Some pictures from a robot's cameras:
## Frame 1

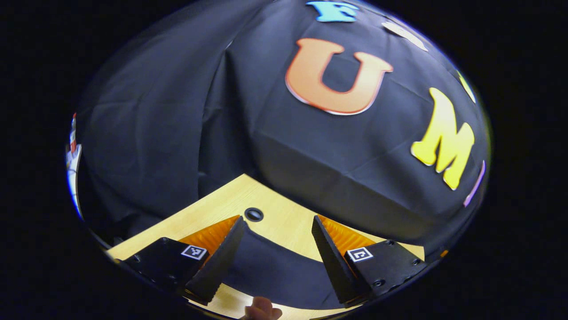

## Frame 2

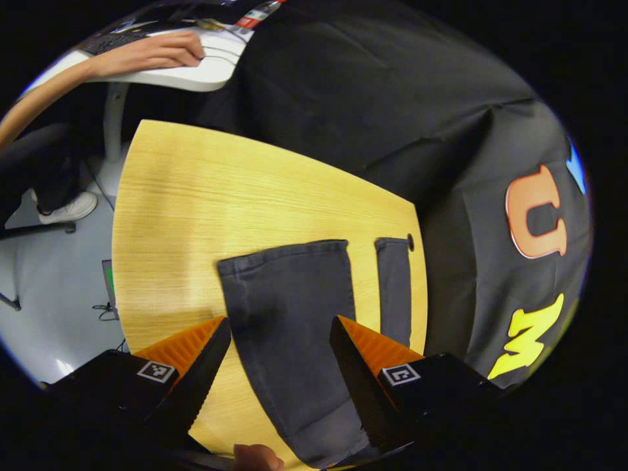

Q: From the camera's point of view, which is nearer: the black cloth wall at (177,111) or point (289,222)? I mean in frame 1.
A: Point (289,222)
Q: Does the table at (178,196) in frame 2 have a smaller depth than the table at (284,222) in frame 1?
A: Yes
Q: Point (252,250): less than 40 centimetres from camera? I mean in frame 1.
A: Yes
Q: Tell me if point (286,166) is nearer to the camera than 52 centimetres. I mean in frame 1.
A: Yes
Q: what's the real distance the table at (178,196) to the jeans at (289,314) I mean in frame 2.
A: Approximately 17 centimetres
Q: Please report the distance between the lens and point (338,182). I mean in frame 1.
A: Approximately 33 centimetres
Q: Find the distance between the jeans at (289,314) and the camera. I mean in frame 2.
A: Approximately 20 centimetres
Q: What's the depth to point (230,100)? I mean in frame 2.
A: Approximately 59 centimetres
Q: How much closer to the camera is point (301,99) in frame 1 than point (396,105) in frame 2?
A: 27 centimetres
